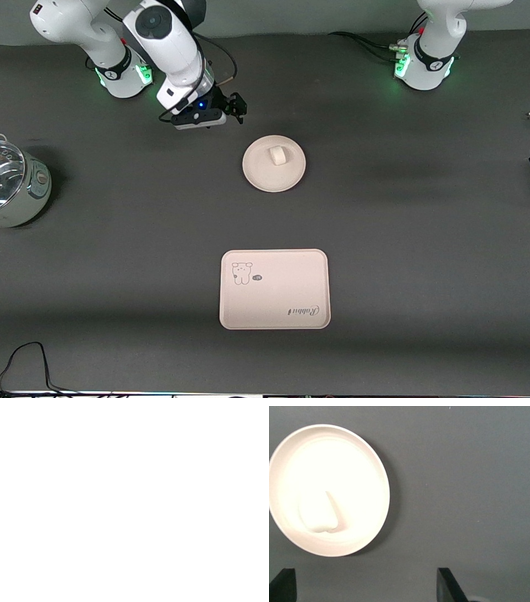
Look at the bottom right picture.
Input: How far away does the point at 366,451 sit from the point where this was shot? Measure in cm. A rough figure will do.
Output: About 34 cm.
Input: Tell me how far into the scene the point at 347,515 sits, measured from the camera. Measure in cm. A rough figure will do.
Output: About 37 cm.
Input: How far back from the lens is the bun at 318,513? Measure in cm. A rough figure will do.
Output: About 34 cm.
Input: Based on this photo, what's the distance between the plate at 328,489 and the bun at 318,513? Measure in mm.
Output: About 42 mm.
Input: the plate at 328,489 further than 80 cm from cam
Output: No.
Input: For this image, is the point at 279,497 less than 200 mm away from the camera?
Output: No.
